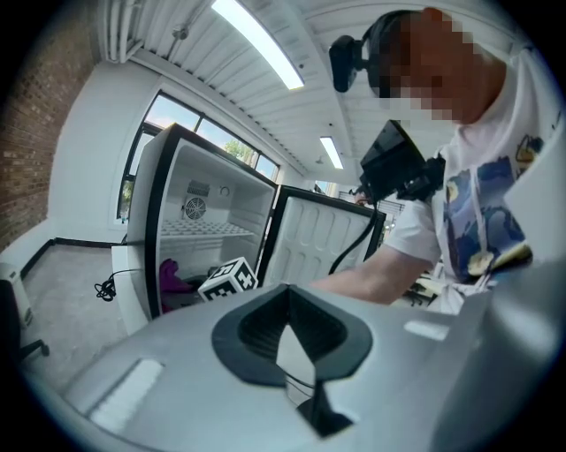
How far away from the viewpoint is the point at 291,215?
480 mm

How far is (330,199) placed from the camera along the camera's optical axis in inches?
17.33

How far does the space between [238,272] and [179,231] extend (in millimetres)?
200

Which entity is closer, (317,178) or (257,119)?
(257,119)

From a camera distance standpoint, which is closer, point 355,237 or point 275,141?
point 355,237

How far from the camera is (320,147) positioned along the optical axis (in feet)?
8.858

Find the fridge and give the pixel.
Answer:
(190, 237)

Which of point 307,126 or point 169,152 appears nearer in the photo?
point 169,152

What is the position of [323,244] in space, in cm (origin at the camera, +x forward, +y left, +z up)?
(45.8, -13.7, -8.6)

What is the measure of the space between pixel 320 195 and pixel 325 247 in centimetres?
18.6

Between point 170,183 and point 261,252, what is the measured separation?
1.329 ft

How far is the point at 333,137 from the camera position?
2.178 metres

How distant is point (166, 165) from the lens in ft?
0.548

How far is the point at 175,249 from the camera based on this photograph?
382mm

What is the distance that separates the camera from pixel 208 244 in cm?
51.2

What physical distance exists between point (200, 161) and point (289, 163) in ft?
12.140

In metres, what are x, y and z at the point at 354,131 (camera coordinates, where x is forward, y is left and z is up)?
(1.841, -1.170, 1.511)

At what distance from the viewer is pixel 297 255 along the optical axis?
1.568 feet
